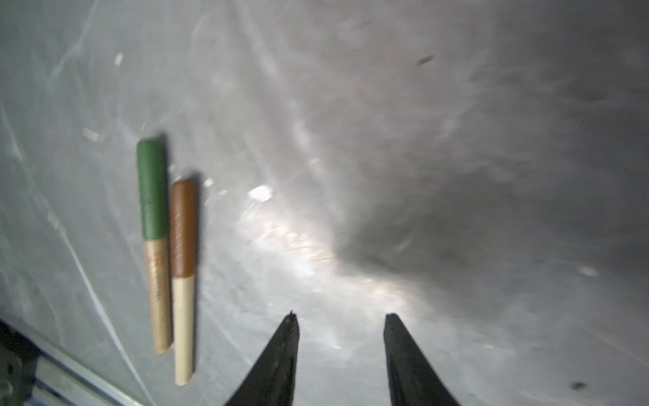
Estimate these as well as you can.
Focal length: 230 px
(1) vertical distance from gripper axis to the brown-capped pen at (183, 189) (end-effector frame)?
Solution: Shift 1.2 inches up to line up.
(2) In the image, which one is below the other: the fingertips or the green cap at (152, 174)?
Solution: The fingertips appear below the green cap at (152, 174) in the image.
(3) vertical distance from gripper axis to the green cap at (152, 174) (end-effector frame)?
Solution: Shift 1.5 inches up to line up.
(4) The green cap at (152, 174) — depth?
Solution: 5.4 inches, roughly.
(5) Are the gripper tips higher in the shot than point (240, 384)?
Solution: Yes.
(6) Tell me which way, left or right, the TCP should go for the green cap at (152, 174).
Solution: Looks like left.
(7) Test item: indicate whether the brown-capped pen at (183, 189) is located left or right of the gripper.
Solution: From what I can see, left.
